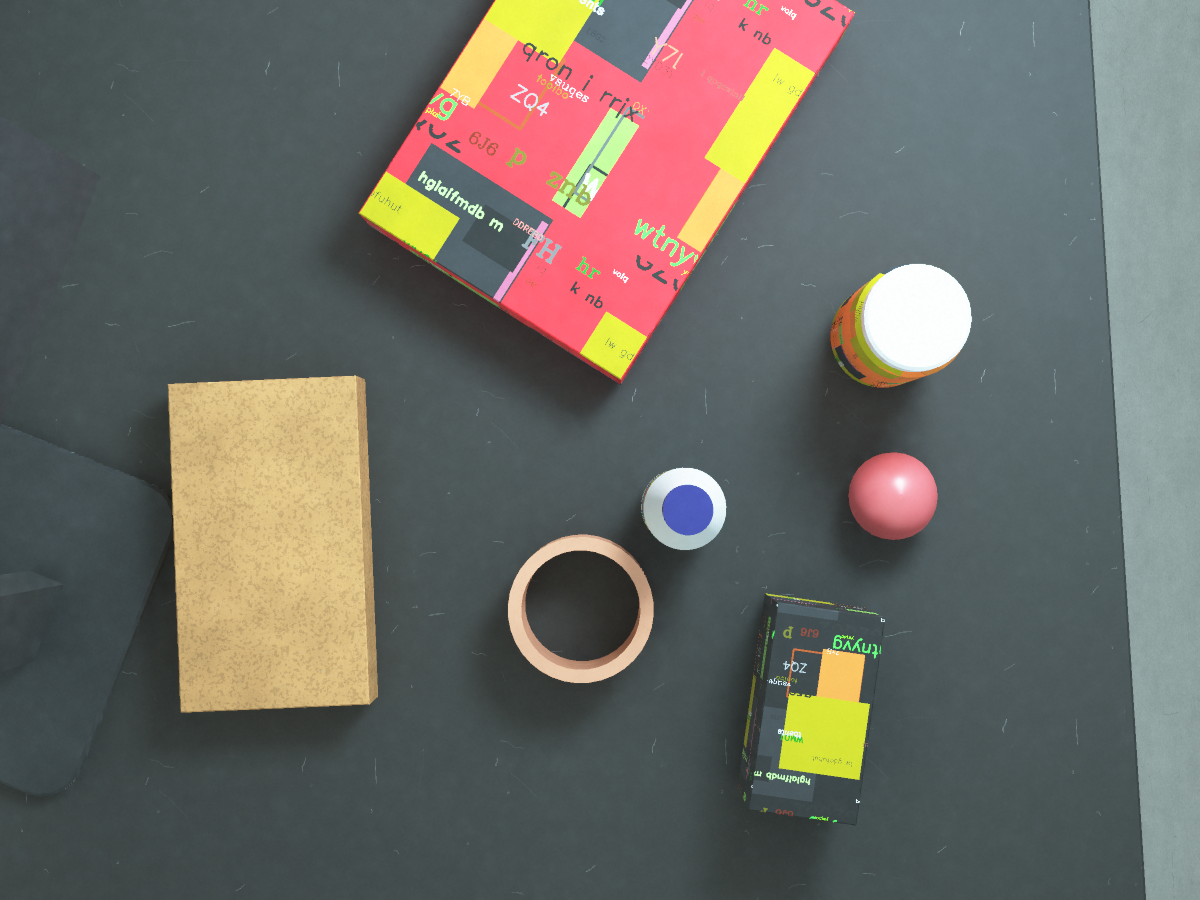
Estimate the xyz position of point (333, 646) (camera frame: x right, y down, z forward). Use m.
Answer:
(-0.171, 0.126, 1.006)

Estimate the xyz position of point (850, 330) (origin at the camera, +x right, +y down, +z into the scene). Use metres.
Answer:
(0.153, -0.073, 0.957)

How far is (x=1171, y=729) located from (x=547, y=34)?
34.00 inches

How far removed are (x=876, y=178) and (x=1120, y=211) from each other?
52.6cm

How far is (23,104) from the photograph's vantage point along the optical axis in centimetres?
105.4

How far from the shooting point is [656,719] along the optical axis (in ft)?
3.422

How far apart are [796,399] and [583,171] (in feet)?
0.682

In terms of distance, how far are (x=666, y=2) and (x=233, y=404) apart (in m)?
0.379

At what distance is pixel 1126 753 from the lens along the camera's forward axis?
1041 millimetres

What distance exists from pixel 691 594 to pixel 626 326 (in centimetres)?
18.7

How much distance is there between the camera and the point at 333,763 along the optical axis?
1044 mm

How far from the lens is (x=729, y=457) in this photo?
1046 millimetres

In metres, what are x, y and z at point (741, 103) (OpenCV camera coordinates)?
(0.090, -0.221, 0.998)

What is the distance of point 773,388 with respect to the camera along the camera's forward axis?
1047 mm

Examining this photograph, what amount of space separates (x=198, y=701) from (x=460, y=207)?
1.176 ft

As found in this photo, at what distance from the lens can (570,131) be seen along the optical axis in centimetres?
99.8

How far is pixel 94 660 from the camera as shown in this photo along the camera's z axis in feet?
3.399

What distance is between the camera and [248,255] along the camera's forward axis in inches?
41.37

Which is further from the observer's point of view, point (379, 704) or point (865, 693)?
point (379, 704)

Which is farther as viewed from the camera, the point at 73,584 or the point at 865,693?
the point at 73,584
